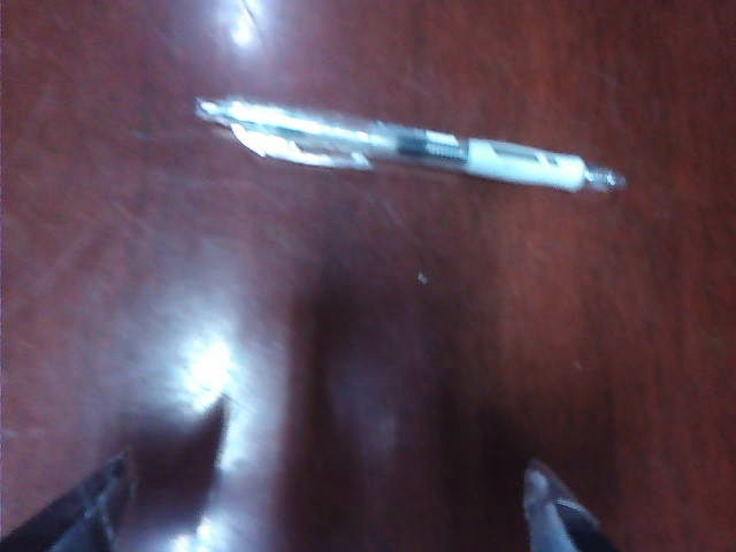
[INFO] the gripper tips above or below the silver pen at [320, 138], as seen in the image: below
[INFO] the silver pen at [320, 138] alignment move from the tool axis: 0.4 inches to the left and 1.4 inches up
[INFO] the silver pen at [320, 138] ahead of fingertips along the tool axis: 4.2 inches
